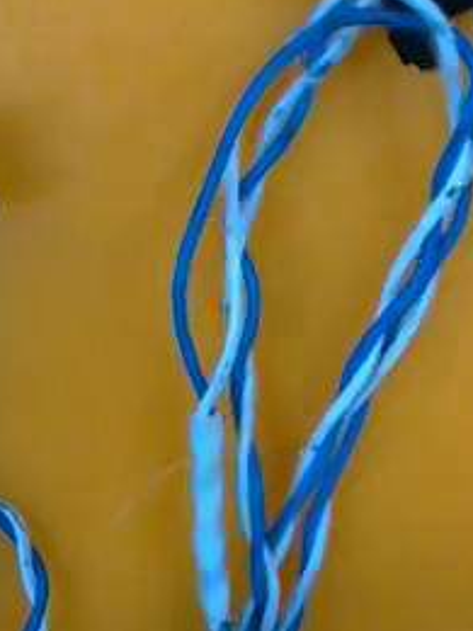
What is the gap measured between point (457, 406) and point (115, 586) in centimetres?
3.7

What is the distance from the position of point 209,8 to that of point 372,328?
3.0 cm

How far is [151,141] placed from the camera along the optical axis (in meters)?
0.081

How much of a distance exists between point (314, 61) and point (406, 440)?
35mm

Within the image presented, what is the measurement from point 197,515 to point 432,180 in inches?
1.46

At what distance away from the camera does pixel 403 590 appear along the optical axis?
0.092 metres

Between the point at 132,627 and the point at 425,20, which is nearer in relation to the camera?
the point at 425,20

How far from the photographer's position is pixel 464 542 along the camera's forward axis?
0.091 m

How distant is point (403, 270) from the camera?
8.2 centimetres

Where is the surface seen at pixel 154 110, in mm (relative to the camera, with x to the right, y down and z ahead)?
(-7, -17, 80)

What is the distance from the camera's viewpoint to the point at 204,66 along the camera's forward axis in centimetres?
7.9

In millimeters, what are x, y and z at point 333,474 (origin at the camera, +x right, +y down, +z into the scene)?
(9, 15, 88)

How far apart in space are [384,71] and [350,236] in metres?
0.014

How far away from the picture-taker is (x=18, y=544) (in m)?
0.090

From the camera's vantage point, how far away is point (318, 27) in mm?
75

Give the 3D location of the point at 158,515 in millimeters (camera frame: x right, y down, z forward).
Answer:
(-7, 19, 91)

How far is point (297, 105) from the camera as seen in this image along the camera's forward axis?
0.078 meters

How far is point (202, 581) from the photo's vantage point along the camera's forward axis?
0.090 meters
